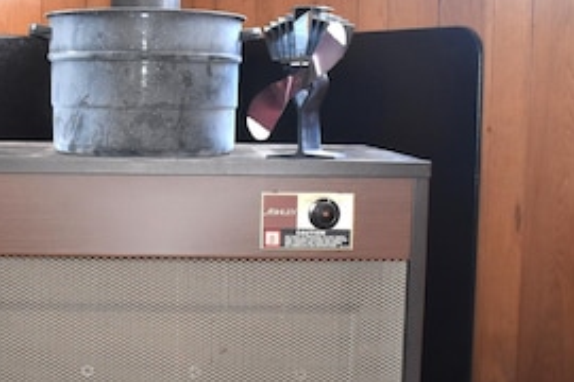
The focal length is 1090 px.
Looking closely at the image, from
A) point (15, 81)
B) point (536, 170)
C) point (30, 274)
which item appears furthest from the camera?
point (15, 81)

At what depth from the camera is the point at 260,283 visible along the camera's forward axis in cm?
158

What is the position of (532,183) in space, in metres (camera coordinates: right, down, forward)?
(0.48, -0.01, 2.22)

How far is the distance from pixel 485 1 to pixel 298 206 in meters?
0.90

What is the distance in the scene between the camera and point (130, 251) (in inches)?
60.6

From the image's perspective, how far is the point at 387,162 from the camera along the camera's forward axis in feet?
5.25

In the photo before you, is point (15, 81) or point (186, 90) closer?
point (186, 90)

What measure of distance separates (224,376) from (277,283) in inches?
6.2

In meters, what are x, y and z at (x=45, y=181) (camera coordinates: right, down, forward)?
(-0.34, -0.01, 1.53)

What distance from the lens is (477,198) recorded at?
2297 millimetres

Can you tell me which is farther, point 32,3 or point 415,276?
point 32,3

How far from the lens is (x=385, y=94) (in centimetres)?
241

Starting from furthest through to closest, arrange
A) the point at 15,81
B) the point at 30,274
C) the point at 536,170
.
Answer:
the point at 15,81 > the point at 536,170 > the point at 30,274

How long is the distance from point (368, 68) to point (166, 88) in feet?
3.02

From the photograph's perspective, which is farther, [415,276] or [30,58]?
[30,58]

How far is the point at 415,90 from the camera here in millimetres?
2364

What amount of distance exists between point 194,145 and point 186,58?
0.13 meters

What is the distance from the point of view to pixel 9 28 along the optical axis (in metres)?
2.69

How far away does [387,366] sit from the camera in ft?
5.28

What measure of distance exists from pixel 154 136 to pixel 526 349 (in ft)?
3.36

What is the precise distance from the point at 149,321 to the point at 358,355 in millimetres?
308

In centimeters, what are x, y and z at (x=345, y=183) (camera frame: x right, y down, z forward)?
(8, -1, 159)

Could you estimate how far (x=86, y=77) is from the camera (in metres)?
1.60
